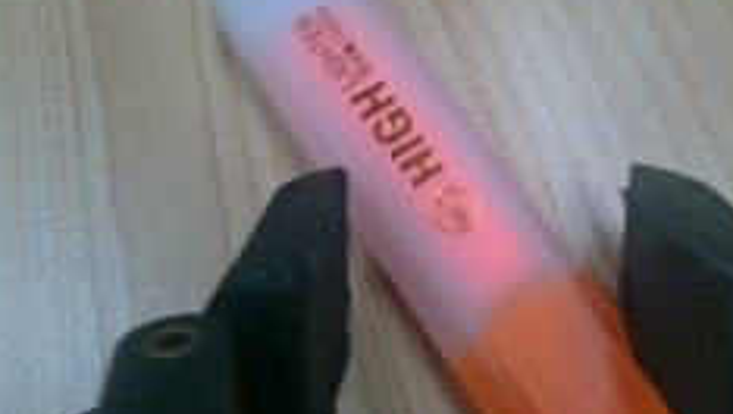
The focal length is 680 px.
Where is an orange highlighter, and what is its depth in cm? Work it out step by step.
Location: (515, 312)
Endpoints: (412, 308), (537, 214)
Span in the image = √((537 - 412)² + (308 - 214)²) = 156 px
Actual span ≈ 2.4 cm
Distance = focal length · actual span / span in the image = 680 · 2.4 / 156 = 10.5 cm
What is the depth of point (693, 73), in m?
0.125
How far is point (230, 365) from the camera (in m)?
0.065
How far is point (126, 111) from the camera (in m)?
0.126
